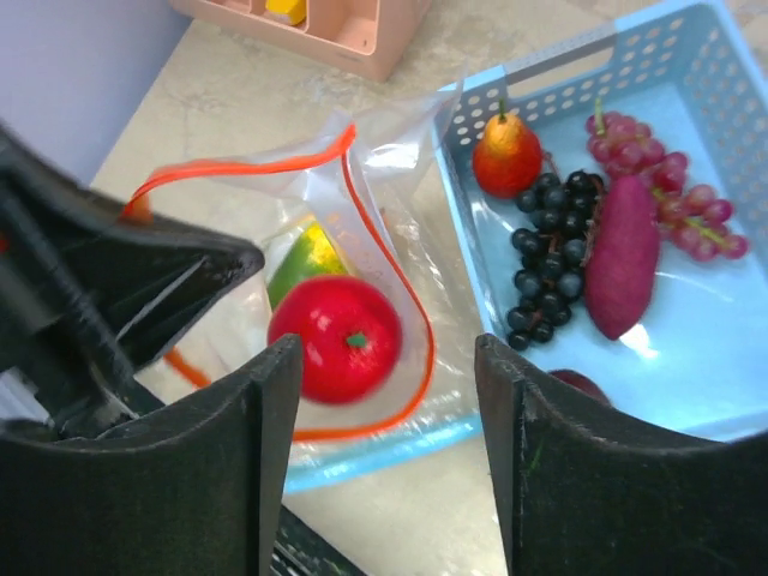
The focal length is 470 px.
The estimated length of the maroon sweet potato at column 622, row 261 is 4.4 inches.
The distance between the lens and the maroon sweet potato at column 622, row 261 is 12.6 inches.
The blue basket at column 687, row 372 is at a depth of 13.4 inches.
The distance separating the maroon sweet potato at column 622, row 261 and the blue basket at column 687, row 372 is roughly 3.9 inches.
